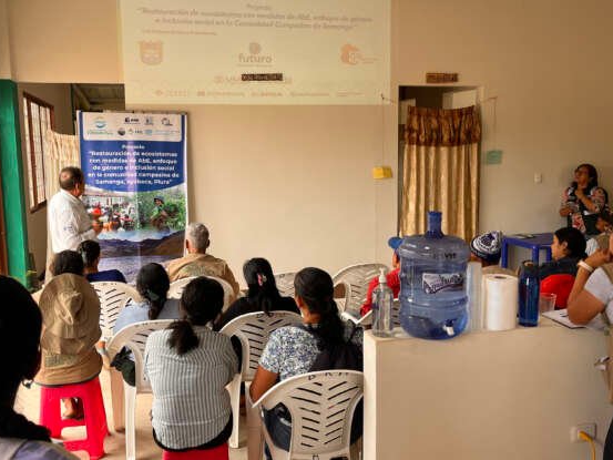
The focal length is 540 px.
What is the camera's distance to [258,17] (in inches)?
158

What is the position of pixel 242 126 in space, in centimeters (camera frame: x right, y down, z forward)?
(-61, -98, 513)

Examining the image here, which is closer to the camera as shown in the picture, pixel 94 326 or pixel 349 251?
pixel 94 326

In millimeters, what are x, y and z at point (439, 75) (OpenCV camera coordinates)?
(1287, -1493, 5292)

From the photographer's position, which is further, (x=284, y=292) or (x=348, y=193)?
(x=348, y=193)

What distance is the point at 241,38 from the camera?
400 cm

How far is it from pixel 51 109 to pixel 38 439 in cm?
677

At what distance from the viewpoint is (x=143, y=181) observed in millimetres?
4948

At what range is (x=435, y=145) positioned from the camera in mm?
5480

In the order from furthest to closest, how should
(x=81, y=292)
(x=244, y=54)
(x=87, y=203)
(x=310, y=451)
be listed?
1. (x=87, y=203)
2. (x=244, y=54)
3. (x=81, y=292)
4. (x=310, y=451)

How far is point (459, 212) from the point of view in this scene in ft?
18.2

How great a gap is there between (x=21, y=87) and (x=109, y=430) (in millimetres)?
3825

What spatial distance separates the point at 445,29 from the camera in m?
5.28

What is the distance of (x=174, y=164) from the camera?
16.4 ft

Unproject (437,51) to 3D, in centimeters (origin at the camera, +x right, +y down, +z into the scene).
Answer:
(126, -173, 528)

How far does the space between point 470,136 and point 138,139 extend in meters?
3.23

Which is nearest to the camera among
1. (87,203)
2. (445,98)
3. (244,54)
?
(244,54)

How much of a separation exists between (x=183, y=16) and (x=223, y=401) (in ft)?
9.62

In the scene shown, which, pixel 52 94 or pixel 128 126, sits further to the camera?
pixel 52 94

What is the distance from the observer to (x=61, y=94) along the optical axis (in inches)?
298

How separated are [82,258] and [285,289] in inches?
47.8

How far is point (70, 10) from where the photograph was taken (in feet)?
15.2

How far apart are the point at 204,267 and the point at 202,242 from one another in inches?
8.3
